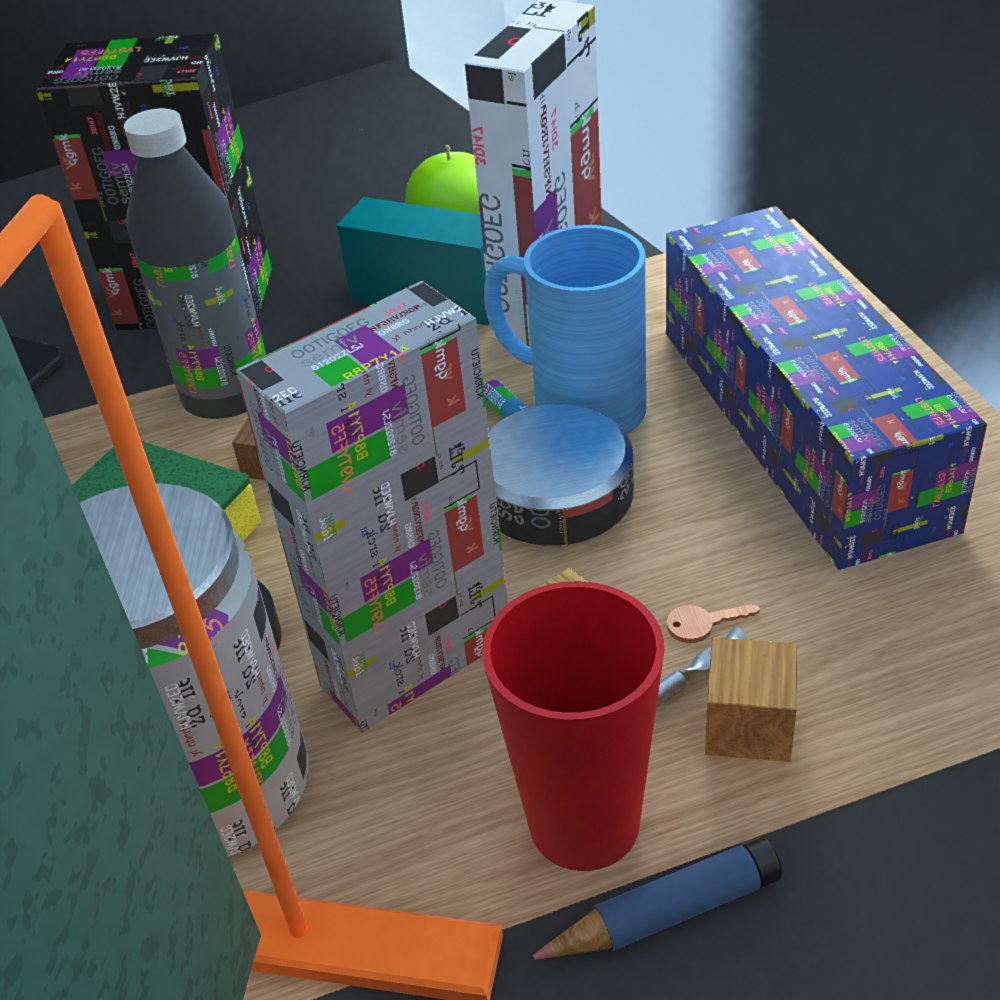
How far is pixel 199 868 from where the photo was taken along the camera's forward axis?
402mm

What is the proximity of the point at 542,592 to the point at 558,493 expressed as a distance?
16.5cm

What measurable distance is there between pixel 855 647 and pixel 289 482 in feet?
0.936

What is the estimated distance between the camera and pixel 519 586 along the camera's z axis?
67.7 cm

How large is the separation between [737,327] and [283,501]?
0.291 meters

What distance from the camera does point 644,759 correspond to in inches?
20.24

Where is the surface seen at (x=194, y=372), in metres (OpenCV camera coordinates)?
(-0.180, -0.075, 0.779)

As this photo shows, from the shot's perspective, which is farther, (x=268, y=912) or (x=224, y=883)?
(x=268, y=912)

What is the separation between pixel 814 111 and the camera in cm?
101.6

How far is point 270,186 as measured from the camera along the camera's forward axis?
101.3 centimetres

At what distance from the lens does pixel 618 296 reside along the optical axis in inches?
27.29

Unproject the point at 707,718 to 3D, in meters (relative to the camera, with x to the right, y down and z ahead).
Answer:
(0.090, 0.095, 0.573)

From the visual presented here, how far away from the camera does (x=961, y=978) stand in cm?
50.5

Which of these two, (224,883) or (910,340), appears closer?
(224,883)

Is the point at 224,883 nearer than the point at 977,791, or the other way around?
the point at 224,883

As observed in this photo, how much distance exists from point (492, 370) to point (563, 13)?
0.211m

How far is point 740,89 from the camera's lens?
3.565ft
